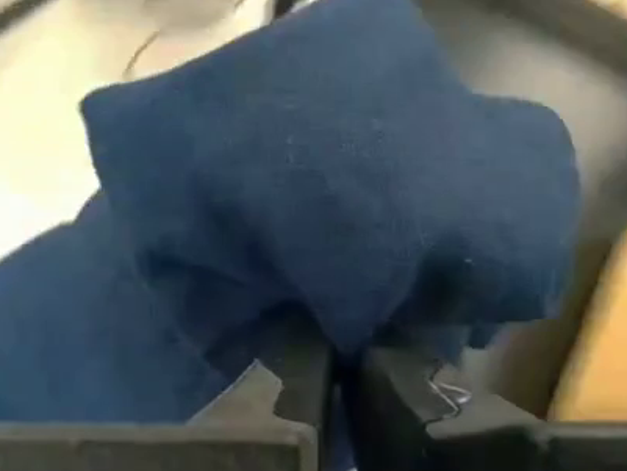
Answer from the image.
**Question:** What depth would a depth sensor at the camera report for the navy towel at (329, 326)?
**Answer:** 8.7 centimeters

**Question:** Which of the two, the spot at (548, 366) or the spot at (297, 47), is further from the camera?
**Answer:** The spot at (548, 366)

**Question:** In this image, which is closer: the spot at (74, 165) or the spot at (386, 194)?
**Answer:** The spot at (386, 194)

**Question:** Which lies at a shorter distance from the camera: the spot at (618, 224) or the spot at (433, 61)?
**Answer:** The spot at (433, 61)

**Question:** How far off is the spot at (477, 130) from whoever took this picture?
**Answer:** 9.6 centimeters

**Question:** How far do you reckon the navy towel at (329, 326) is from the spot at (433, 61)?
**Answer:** 5.2 centimeters

